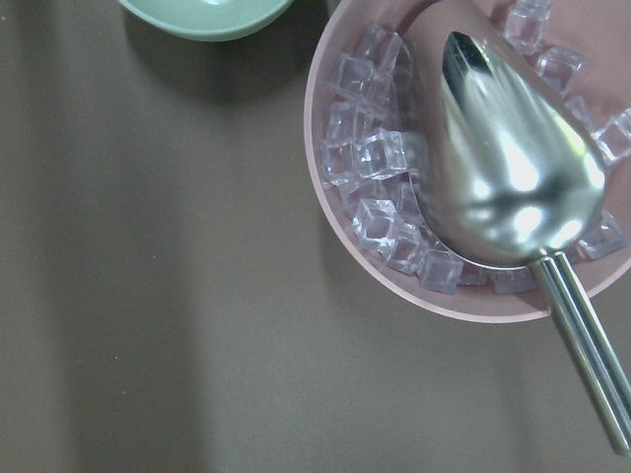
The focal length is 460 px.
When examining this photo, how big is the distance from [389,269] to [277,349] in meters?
0.116

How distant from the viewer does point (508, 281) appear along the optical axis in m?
0.261

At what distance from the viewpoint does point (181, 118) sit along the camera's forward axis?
1.023ft

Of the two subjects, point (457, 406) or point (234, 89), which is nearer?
point (234, 89)

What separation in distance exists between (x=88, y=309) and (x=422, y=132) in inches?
9.84

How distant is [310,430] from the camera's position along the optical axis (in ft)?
1.079

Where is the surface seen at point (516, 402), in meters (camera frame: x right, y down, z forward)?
(0.148, 0.124, 0.337)

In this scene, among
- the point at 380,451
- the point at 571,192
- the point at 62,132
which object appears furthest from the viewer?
the point at 380,451

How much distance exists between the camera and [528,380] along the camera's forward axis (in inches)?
13.27

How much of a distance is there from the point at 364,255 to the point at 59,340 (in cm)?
22.7

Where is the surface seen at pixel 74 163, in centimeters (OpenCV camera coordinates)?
(-16.4, -4.9, 30.9)

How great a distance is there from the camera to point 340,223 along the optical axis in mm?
236

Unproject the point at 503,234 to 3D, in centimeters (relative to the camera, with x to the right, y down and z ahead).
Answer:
(9.3, 0.0, 22.8)

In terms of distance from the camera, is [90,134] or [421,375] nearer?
[90,134]

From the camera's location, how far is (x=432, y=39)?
0.247 meters

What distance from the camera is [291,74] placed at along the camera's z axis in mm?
315

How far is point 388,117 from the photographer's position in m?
0.270

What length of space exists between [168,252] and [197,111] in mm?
99

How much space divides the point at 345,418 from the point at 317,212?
0.150 meters

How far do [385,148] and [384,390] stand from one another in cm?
17.8

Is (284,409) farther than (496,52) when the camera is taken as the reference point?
Yes

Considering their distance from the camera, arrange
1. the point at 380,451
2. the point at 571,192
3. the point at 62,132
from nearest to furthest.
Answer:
the point at 571,192, the point at 62,132, the point at 380,451

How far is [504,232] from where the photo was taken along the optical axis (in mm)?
228
